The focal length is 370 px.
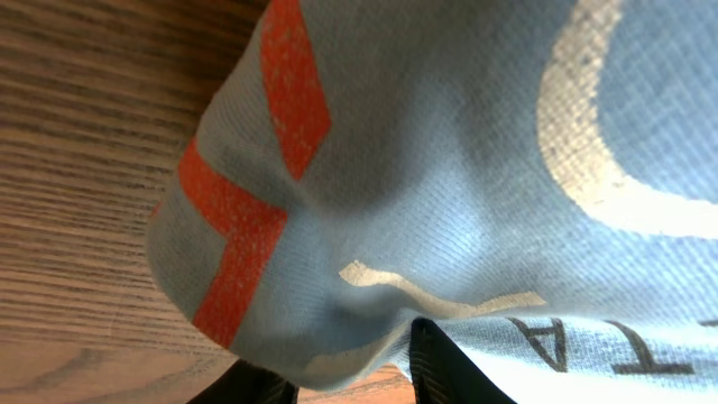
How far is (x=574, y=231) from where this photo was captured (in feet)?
0.223

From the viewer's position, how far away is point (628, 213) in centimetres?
6.4

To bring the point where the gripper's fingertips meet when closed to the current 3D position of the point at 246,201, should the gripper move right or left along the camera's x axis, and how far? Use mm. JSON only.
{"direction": "left", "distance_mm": 21}

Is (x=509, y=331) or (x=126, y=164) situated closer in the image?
(x=126, y=164)

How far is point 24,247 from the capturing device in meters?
0.083

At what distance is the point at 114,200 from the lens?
0.080 m

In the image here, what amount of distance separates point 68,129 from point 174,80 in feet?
0.079

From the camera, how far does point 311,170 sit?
0.070 metres

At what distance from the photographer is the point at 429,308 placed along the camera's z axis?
9.4 centimetres

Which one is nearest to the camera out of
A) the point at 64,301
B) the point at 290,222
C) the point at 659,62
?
the point at 659,62

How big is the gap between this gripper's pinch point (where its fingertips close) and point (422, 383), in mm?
22

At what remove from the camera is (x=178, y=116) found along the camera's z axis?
0.236 feet

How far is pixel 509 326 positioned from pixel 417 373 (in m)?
0.038

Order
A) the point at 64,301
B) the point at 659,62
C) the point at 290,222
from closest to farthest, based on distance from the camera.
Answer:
the point at 659,62, the point at 290,222, the point at 64,301

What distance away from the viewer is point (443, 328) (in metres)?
0.106

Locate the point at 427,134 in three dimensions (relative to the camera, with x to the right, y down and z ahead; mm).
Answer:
(12, -12, 64)

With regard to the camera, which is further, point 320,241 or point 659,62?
point 320,241

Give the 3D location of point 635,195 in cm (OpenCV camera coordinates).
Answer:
(4.7, -0.1, 6.2)

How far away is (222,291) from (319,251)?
0.067ft

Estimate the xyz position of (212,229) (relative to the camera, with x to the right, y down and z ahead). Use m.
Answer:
(-0.029, 0.005, 0.071)

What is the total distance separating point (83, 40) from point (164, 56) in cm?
1.3

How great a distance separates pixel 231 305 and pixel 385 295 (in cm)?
3.5

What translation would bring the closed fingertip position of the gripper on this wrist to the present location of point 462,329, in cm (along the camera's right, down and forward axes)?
(3.1, 0.3, 1.0)

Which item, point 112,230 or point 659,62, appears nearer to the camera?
point 659,62

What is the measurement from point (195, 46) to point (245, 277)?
4.4 cm

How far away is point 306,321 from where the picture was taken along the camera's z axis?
7.8 centimetres
